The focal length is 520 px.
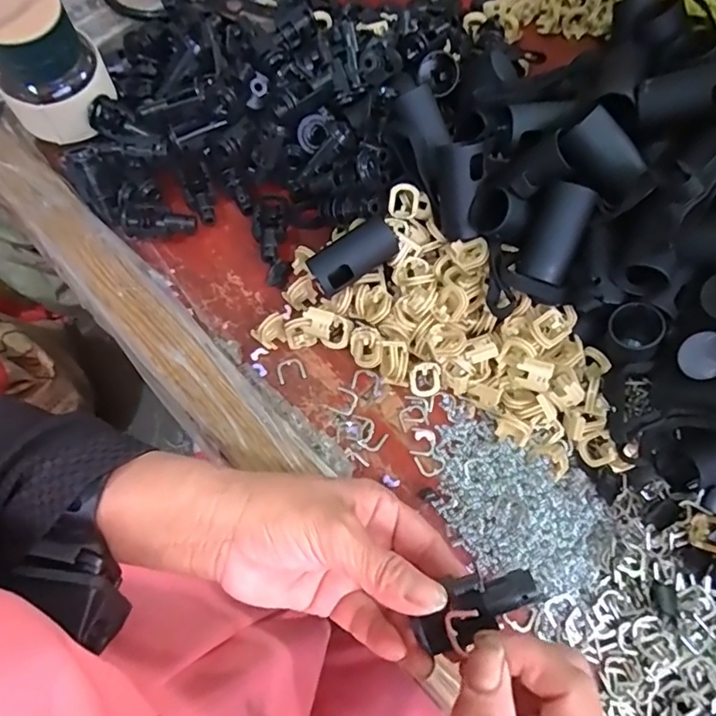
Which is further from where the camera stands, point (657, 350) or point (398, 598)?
point (657, 350)

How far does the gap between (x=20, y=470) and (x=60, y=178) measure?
28.7 centimetres

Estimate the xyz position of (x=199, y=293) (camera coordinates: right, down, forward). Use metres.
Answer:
(-0.121, -0.050, 0.399)

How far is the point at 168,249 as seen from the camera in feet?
1.339

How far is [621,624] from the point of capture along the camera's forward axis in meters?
0.309

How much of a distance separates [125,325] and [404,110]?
0.246m

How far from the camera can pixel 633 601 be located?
311 millimetres

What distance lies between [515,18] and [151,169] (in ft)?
1.210

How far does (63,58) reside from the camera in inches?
14.39

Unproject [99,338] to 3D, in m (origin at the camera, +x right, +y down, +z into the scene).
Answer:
(-0.586, -0.045, 1.179)

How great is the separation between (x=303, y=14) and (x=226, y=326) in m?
0.257

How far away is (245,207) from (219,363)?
0.134 metres

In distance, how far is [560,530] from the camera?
1.052 ft

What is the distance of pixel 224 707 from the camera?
0.878 feet

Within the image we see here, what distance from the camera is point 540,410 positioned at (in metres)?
0.340

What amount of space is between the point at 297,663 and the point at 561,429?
23.4 cm

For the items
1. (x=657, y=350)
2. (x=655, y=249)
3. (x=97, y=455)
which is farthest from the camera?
(x=657, y=350)

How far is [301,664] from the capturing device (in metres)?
0.350

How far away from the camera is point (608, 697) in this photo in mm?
301

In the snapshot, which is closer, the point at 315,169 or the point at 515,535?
the point at 515,535

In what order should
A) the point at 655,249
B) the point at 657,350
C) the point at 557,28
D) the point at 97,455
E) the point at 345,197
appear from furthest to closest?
the point at 557,28
the point at 345,197
the point at 657,350
the point at 655,249
the point at 97,455

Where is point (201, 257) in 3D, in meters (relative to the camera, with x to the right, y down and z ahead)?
(-0.123, -0.079, 0.409)

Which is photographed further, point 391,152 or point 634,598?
point 391,152
